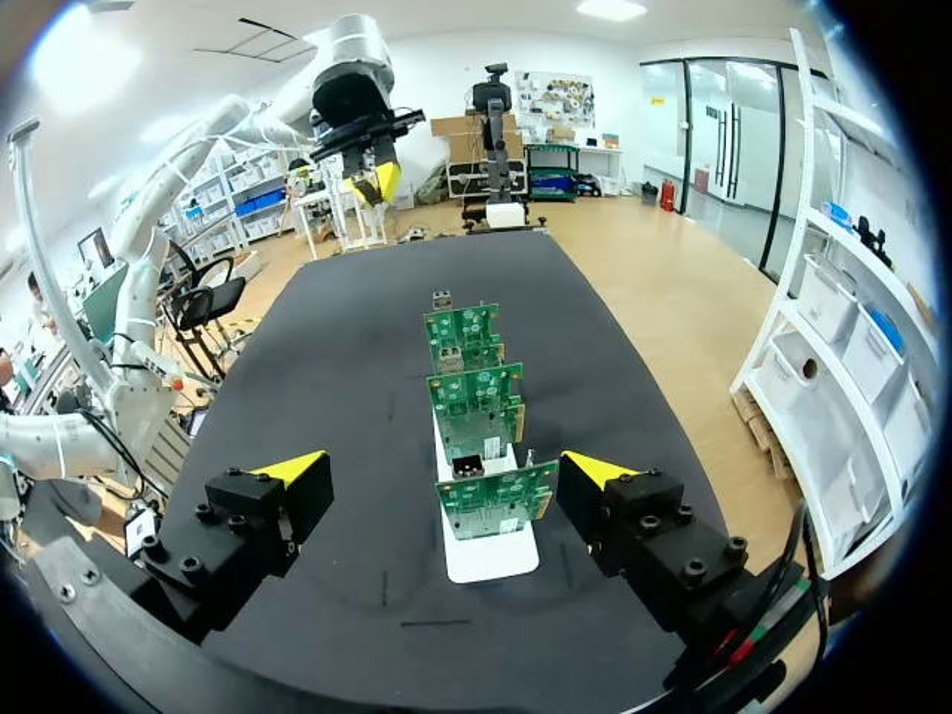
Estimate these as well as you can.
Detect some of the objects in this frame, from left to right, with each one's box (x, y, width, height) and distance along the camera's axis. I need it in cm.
1. black office chair: [162, 241, 86, 138]; 128.6 cm
2. green circuit board: [424, 303, 80, 70]; 28.1 cm
3. green circuit board: [428, 363, 97, 100]; 23.8 cm
4. cardboard box: [430, 113, 86, 24]; 281.5 cm
5. green circuit board: [436, 461, 122, 79]; 17.4 cm
6. cardboard box: [446, 132, 78, 30]; 294.3 cm
7. tool pegboard: [513, 71, 82, 58]; 302.4 cm
8. cardboard box: [546, 126, 30, 17]; 330.9 cm
9. red fire extinguisher: [660, 178, 15, 33]; 302.5 cm

